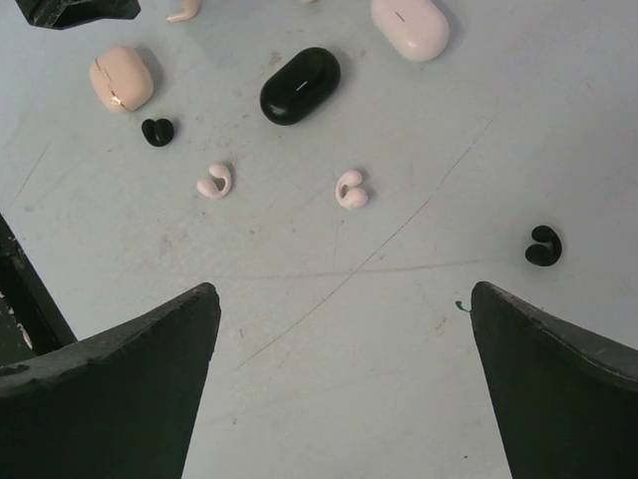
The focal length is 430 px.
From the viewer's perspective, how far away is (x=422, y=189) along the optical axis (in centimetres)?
30.5

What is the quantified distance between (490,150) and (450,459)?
213 millimetres

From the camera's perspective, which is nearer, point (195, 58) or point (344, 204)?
point (344, 204)

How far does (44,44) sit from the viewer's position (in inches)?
15.77

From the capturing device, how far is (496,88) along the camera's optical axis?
0.301 m

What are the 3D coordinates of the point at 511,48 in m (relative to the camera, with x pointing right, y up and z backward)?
(0.141, 0.139, -0.303)

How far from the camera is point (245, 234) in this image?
1.088 feet

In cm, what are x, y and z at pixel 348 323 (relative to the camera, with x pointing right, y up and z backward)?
(2.1, -6.0, -30.5)

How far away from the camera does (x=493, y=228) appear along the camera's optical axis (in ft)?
0.950

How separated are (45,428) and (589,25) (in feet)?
1.220

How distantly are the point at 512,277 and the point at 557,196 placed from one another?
0.210 feet

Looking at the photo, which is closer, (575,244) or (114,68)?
(575,244)

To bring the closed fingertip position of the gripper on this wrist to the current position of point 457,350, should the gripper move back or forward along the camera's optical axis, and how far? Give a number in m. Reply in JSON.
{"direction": "forward", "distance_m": 0.136}

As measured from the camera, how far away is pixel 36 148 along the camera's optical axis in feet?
1.272

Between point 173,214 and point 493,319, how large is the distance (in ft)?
0.930

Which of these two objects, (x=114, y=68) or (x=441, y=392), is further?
(x=114, y=68)

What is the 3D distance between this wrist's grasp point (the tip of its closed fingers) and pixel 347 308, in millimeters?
161

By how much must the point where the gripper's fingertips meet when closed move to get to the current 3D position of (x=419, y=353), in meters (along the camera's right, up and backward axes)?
(0.061, -0.060, -0.142)

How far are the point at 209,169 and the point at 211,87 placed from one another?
0.239 feet

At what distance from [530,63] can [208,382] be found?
1.086ft

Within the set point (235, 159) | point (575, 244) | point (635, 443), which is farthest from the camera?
point (235, 159)

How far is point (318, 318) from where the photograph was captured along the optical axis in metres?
0.310

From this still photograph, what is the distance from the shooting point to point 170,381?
11.2 cm

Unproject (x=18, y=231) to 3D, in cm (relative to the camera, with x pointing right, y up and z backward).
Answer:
(-25.7, 0.7, -38.1)

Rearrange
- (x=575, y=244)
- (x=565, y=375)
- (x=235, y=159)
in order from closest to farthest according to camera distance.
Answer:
(x=565, y=375) < (x=575, y=244) < (x=235, y=159)

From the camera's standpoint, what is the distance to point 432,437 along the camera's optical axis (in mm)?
282

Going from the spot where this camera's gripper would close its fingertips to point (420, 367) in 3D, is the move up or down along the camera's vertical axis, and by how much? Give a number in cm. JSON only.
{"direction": "down", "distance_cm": 7.0}
